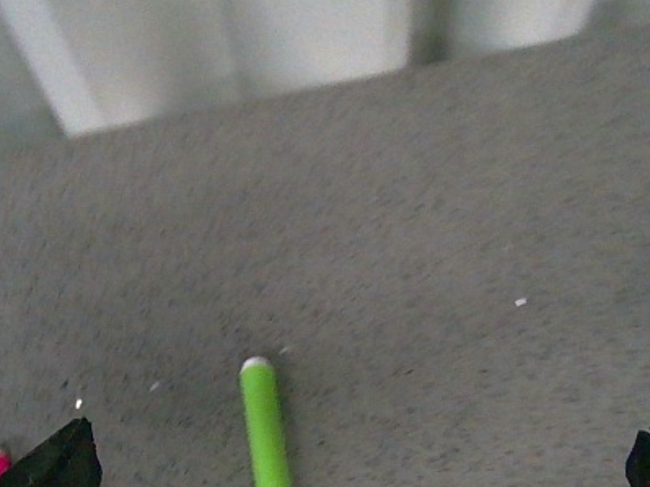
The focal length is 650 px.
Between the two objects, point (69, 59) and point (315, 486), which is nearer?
point (315, 486)

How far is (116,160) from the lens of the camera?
41.7 cm

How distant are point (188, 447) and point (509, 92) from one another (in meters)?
0.293

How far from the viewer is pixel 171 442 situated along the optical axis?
30.4 centimetres

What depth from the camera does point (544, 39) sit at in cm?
44.5

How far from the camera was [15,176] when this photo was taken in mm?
415

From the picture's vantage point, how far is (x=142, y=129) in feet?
1.418

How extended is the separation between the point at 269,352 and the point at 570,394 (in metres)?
0.148

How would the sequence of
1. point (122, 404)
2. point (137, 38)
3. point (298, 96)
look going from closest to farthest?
point (122, 404) < point (137, 38) < point (298, 96)

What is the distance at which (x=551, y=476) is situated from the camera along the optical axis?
28.5cm

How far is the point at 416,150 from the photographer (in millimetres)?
403

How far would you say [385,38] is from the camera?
418 millimetres

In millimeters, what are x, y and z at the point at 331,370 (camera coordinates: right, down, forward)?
(3, 64, 321)

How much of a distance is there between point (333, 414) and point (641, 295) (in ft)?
0.553

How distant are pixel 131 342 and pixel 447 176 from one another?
203 mm

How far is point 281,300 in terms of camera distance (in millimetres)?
347

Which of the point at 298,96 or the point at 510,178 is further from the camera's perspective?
the point at 298,96

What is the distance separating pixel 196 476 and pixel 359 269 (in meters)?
0.138

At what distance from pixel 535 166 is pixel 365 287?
128mm

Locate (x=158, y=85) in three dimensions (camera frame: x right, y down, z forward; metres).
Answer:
(-0.109, -0.103, 0.428)

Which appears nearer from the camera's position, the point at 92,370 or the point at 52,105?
the point at 92,370

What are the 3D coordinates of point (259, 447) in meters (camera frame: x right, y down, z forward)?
(-0.030, 0.092, 0.288)

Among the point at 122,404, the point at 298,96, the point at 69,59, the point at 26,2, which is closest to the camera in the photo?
the point at 122,404
